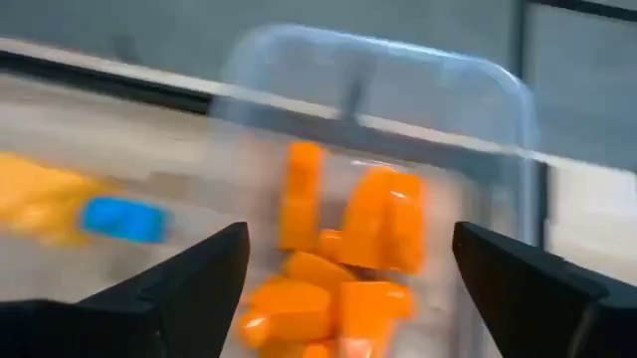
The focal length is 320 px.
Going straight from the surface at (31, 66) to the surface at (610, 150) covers 175.1 centimetres.
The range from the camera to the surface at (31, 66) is 35.7 centimetres.
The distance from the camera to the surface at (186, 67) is 134.9 centimetres.
